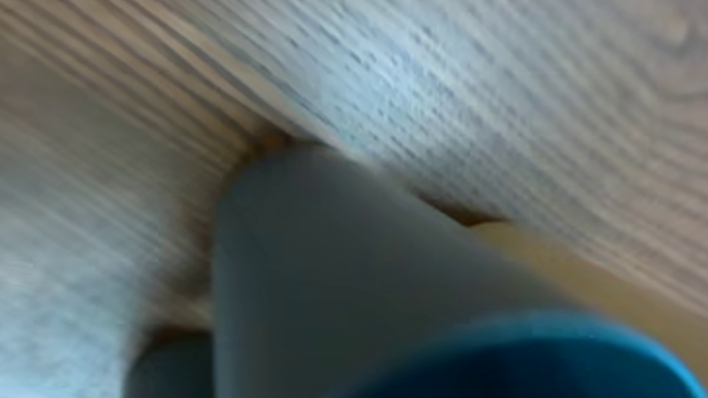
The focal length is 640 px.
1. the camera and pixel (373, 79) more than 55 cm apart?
No
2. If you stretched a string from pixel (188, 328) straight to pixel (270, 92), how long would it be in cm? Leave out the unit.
10.4
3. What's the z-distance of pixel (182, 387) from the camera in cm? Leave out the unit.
22.5
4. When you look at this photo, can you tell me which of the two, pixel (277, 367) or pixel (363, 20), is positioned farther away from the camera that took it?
pixel (363, 20)
